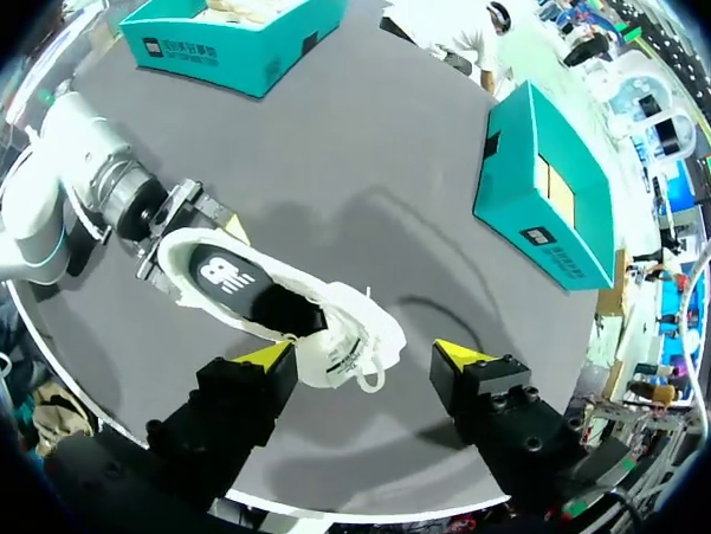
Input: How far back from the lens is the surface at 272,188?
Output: 31.4 cm.
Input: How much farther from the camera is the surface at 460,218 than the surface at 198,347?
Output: 10.7 cm.
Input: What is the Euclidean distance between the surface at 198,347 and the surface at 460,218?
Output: 44.1 cm.
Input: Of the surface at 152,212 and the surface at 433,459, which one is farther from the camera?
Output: The surface at 433,459.
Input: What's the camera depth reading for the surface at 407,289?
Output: 35.0 cm.
